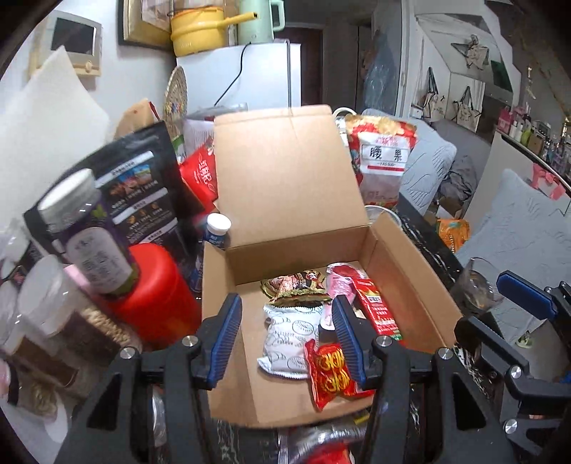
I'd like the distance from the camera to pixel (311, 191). Approximately 33.8 cm.
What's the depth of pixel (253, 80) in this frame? Approximately 70.8 cm.
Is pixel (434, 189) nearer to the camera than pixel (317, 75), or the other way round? Pixel (434, 189).
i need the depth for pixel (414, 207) Approximately 59.0 cm.
